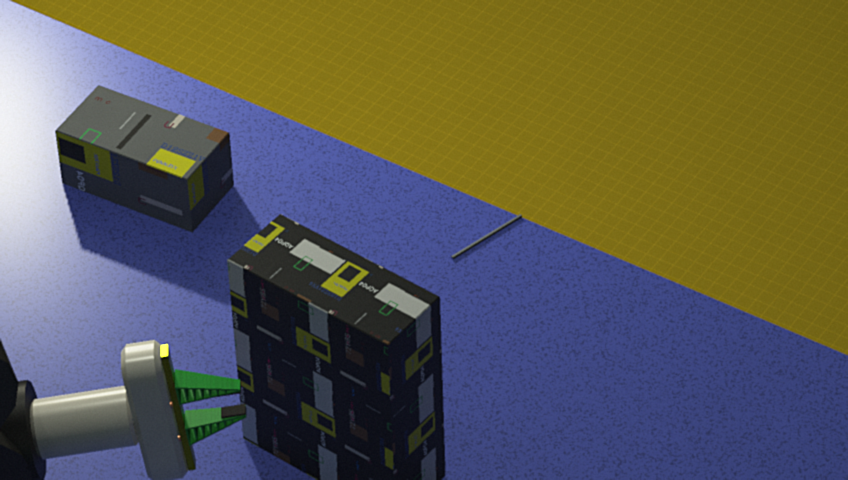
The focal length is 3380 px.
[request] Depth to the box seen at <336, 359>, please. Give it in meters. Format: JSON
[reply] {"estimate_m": 2.64}
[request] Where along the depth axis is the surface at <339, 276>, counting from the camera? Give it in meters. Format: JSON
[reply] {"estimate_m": 2.64}
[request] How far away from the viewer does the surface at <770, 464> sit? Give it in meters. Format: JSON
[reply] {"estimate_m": 2.76}
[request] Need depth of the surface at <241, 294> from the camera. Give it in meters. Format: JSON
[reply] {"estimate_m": 2.67}
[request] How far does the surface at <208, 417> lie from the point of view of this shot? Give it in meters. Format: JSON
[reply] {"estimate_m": 2.64}
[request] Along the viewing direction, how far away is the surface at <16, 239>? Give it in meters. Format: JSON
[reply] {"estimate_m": 2.98}
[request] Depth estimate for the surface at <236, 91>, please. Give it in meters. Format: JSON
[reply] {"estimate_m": 4.38}
